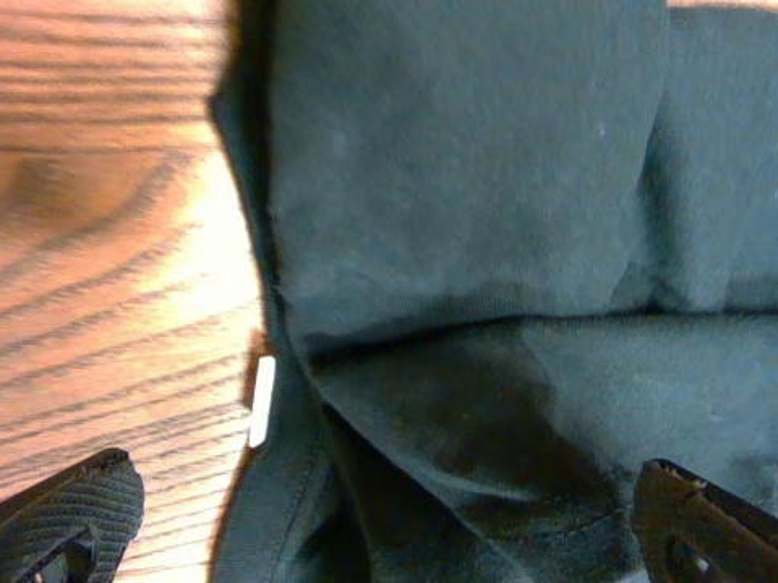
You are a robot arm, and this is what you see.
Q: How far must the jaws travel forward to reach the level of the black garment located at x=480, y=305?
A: The black garment located at x=480, y=305: 0.052m.
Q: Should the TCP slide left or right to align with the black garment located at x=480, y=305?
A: Right, as far as I can tell.
